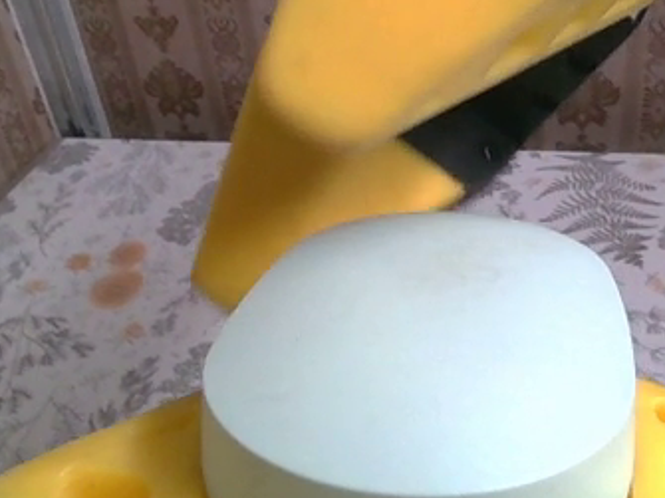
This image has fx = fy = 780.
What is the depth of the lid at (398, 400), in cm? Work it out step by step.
True size ~ 3.5 cm
Endpoints: (205, 400), (632, 400)
Apparent size = 632 - 205 = 427 px
Distance = focal length * true size / apparent size = 780 * 3.5 / 427 = 6.4 cm
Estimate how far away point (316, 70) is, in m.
0.09
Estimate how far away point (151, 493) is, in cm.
6.5
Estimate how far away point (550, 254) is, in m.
0.09
